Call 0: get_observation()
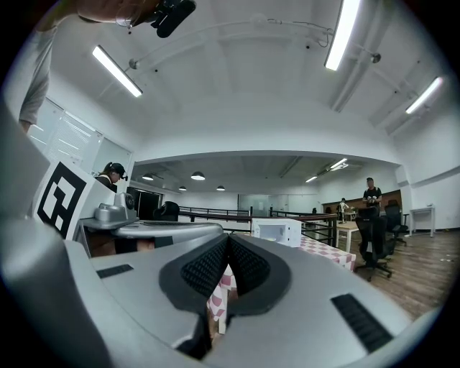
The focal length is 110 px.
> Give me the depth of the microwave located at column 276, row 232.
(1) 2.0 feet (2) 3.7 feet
2
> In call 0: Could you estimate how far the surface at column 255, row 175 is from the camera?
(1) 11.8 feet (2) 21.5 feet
2
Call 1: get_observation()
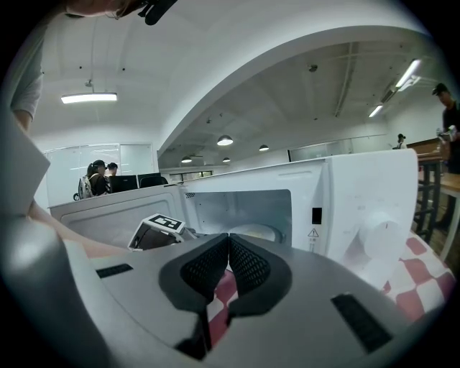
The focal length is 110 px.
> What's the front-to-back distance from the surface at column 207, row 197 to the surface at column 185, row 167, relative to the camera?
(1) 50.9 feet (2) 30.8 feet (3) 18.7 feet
3
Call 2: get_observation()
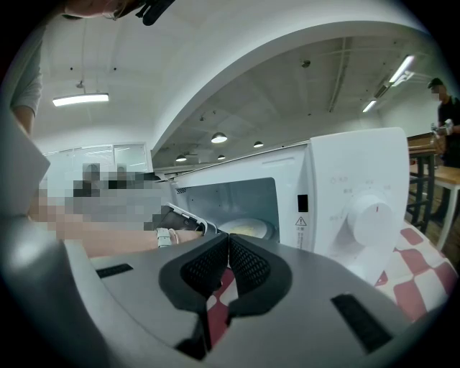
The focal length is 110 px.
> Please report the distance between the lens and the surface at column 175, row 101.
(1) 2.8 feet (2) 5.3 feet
2
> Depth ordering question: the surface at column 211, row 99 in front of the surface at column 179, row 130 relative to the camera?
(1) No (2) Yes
2
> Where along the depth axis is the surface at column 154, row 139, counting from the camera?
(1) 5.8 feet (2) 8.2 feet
2
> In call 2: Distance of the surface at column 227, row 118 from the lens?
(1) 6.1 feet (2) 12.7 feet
2
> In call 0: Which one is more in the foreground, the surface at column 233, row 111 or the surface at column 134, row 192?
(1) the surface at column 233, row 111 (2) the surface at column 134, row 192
2
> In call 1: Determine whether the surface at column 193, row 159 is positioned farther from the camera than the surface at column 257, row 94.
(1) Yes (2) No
1
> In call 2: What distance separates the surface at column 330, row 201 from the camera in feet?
0.3 feet
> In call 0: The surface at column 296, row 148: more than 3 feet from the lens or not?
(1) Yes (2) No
1
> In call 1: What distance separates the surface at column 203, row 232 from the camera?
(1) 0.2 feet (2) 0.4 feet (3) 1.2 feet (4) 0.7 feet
3
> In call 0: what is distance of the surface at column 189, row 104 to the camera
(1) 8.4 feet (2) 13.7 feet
1
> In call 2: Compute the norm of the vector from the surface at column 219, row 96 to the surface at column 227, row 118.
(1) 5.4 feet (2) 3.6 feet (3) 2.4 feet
2
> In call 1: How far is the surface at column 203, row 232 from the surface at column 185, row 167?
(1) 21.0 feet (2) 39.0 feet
1
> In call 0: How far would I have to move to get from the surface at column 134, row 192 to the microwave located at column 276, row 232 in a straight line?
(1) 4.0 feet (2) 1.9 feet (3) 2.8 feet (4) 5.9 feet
4
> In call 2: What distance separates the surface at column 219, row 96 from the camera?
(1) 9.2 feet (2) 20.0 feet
1
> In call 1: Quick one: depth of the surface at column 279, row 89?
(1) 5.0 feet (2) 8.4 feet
2
